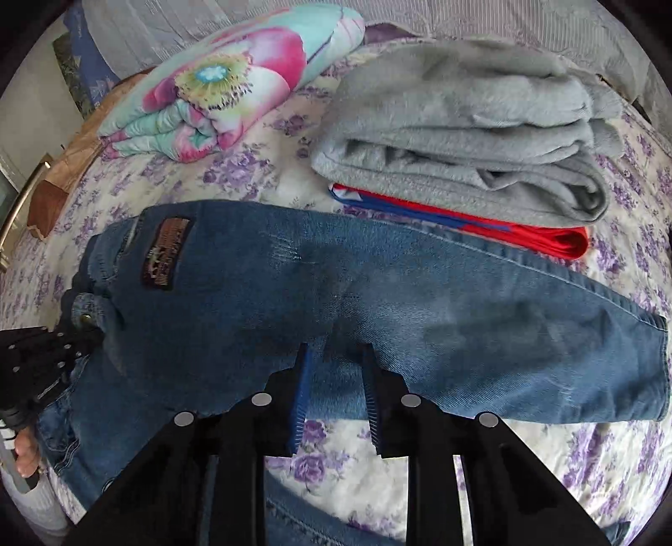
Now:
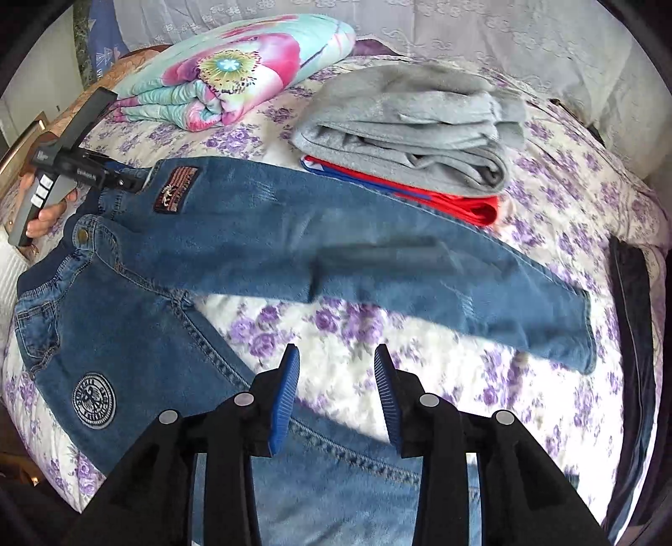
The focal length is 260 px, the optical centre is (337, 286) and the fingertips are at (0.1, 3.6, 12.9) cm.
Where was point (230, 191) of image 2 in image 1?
[235, 250]
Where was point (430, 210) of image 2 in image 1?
[516, 258]
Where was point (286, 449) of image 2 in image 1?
out of view
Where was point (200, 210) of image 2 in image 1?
[199, 282]
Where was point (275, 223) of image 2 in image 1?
[301, 295]
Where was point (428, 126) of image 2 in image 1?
[510, 130]
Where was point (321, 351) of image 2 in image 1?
[385, 476]
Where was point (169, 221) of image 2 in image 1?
[159, 300]
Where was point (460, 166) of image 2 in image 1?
[551, 187]
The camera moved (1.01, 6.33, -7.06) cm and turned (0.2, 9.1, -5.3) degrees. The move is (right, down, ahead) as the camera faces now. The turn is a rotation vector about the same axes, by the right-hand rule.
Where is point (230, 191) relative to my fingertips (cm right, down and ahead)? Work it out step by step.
Same point in image 1: (235, 250)
Lens distortion: too large to triangulate
Depth ~ 21.2 cm
Right of the camera ~ -9.9 cm
Down from the camera ~ -8.7 cm
Offset = (right, down, depth) - fingertips = (-9.9, -8.7, 21.2) - (0.1, 3.6, 12.9) = (-10.0, -12.3, 8.3) cm
Between the fingers? no
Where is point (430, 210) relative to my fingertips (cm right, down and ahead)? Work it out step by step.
Same point in image 1: (516, 258)
Lens distortion: too large to triangulate
Depth ~ 22.9 cm
Right of the camera ~ 8.8 cm
Down from the camera ~ -7.2 cm
Offset = (right, down, depth) - fingertips = (8.8, -7.2, 22.9) - (0.1, 3.6, 12.9) = (8.7, -10.8, 10.0) cm
Between the fingers? no
